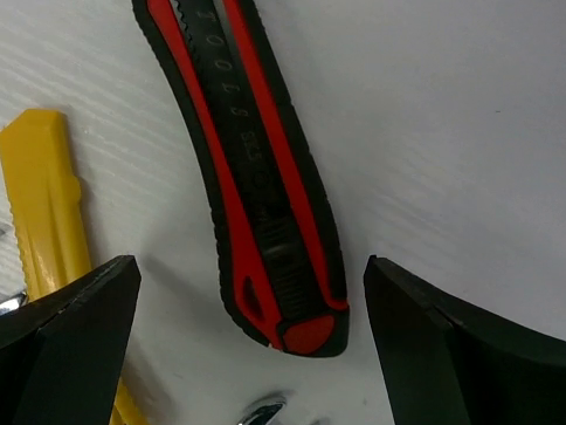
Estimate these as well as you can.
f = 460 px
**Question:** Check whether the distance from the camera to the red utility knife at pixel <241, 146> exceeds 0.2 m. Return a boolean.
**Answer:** false

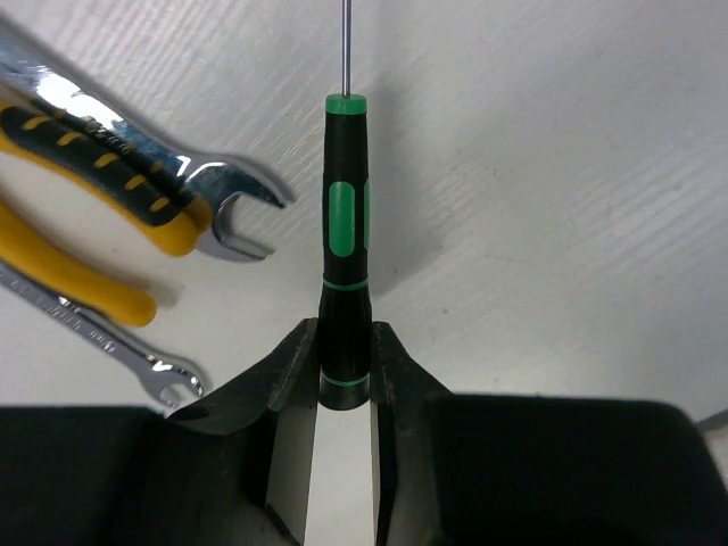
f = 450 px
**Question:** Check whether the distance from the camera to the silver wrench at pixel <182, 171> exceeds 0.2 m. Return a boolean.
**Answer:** false

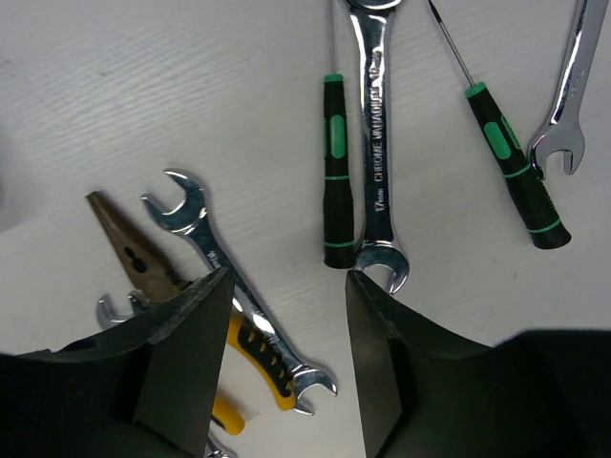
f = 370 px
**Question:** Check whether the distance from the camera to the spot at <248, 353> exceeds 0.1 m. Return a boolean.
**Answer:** true

